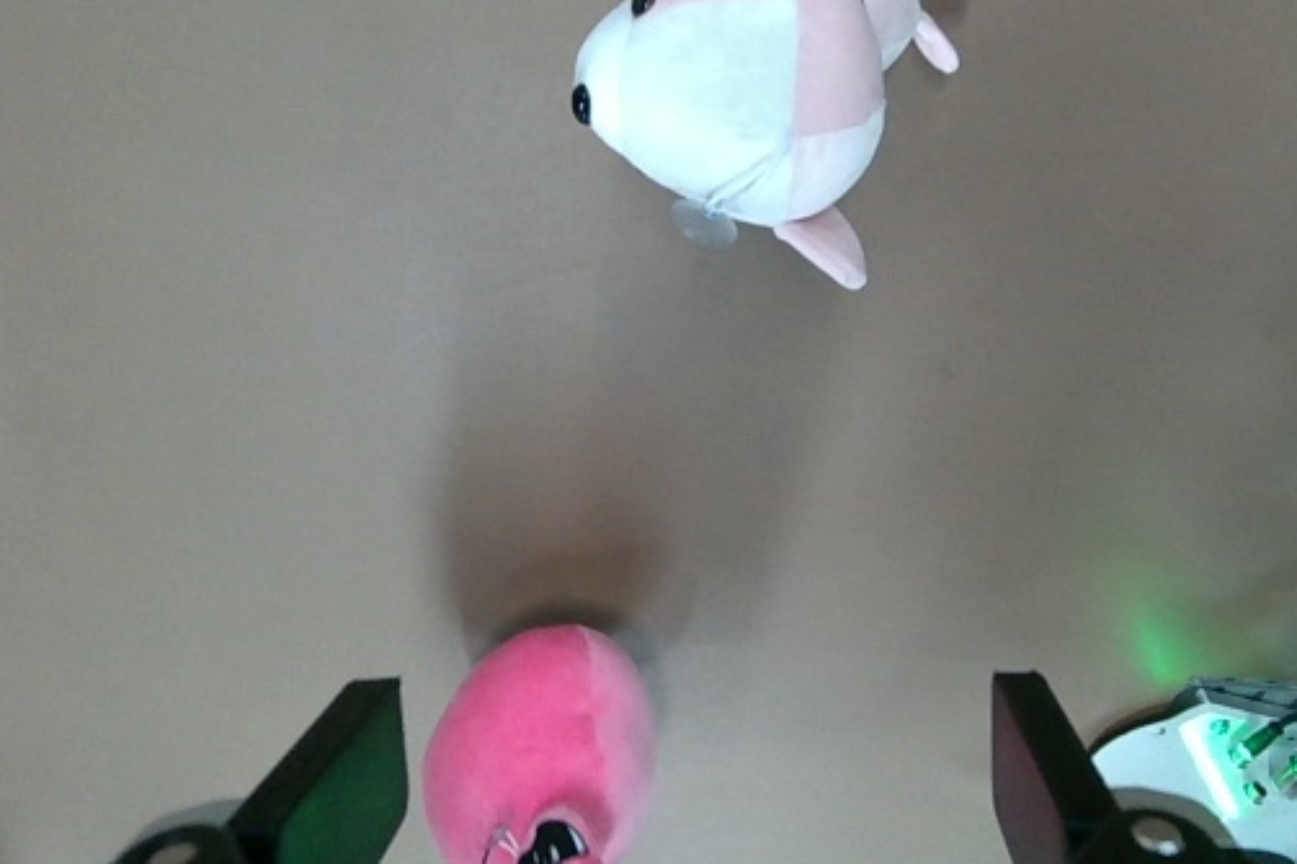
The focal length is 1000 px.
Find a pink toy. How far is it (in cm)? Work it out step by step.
Pixel: (542, 741)
Opposite edges: (433, 832), (650, 724)
Span in the image = √((650 - 433)² + (832 - 724)²) = 242 px
Actual span ≈ 14.7 cm
Distance from the camera = focal length × actual span / span in the image = 1000 × 14.7 / 242 = 60.7 cm
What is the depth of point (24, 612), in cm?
68.2
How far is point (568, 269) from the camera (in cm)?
55.3
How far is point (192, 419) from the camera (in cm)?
59.6
